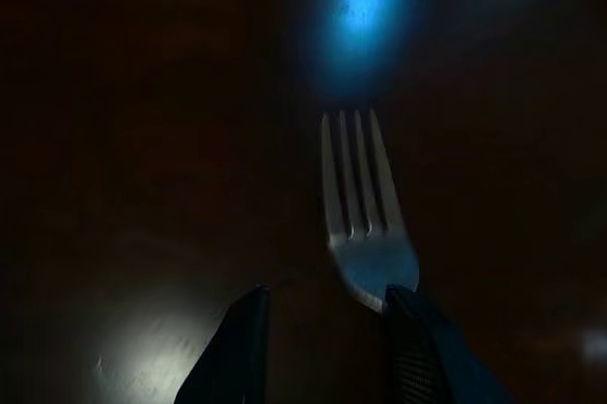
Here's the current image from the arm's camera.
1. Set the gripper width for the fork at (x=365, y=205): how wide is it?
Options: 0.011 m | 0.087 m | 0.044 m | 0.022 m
0.022 m
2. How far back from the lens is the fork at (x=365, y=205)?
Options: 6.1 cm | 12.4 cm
12.4 cm
